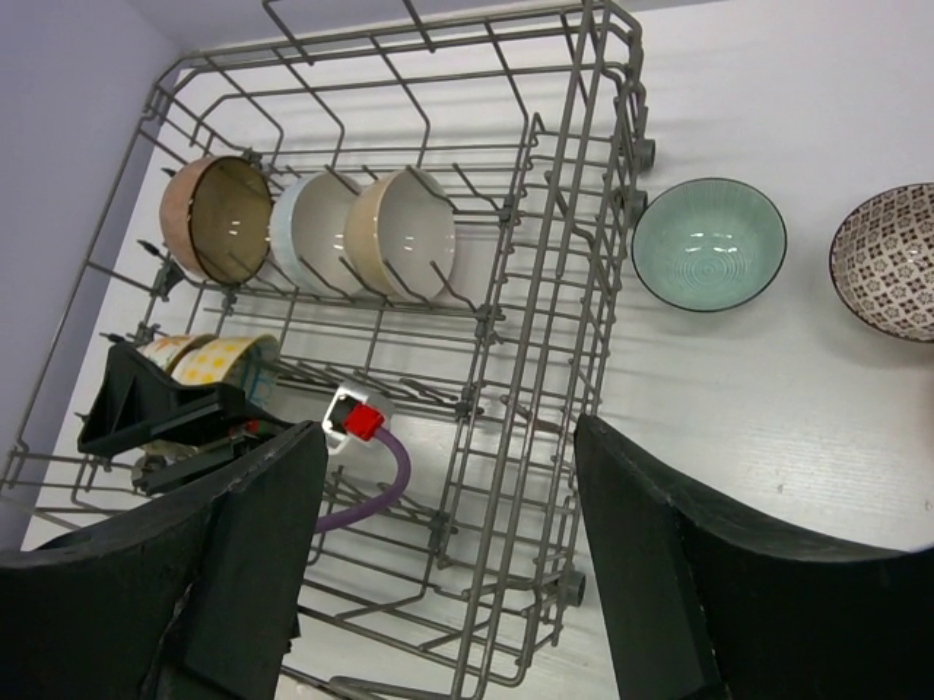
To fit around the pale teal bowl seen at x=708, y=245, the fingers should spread 11.2 centimetres.
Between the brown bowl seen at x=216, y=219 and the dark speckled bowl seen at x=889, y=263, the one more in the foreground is the dark speckled bowl.
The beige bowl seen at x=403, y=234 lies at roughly 50.7 centimetres from the camera.
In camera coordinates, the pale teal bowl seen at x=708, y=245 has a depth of 47.4 centimetres.
